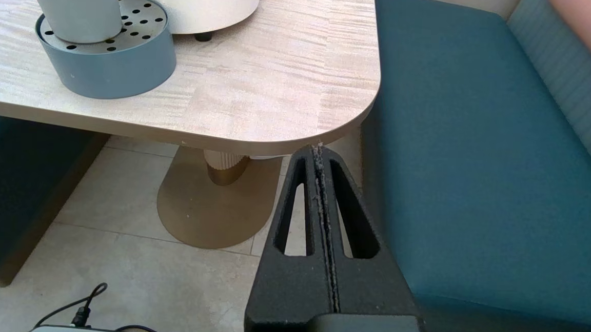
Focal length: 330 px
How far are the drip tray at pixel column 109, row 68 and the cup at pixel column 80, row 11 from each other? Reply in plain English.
Roughly 5.0 centimeters in a straight line.
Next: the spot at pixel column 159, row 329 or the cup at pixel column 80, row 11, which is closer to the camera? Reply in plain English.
The cup at pixel column 80, row 11 sits closer.
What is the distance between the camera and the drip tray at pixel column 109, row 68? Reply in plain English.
Close to 29.8 centimeters.
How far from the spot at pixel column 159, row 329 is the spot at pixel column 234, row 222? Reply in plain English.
Around 35.3 centimeters.
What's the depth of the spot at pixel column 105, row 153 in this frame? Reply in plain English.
The spot at pixel column 105, row 153 sits about 115.1 centimeters away.
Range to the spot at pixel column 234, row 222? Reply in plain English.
Depth: 102.7 centimeters.
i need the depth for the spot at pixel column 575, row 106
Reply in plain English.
85.3 centimeters, roughly.
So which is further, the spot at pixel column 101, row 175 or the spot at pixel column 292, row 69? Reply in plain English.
The spot at pixel column 101, row 175 is farther.
